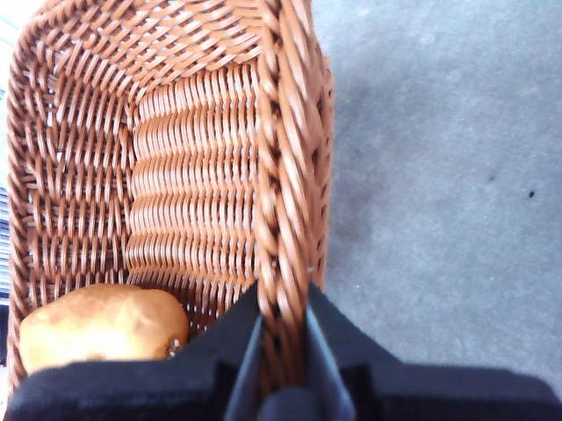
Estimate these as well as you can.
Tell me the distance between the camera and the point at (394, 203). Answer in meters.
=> Maybe 0.282 m.
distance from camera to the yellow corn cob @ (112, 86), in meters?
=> I can't find the yellow corn cob in this picture.
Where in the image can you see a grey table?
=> (439, 174)
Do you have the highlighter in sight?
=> No.
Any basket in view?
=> Yes.
